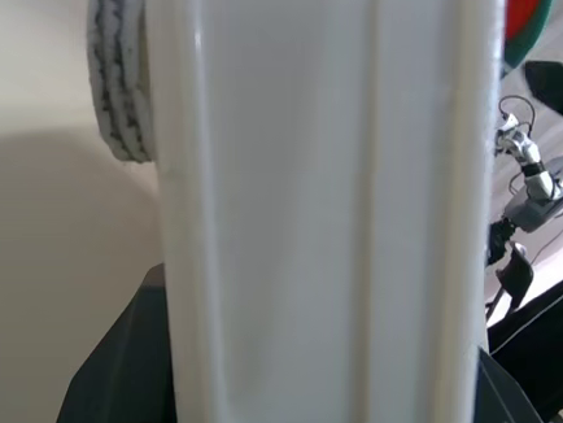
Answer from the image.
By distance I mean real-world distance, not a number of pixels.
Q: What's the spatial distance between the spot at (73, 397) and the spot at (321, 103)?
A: 4.7 cm
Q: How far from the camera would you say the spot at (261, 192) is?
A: 5.7 cm
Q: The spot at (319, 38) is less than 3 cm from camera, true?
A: no
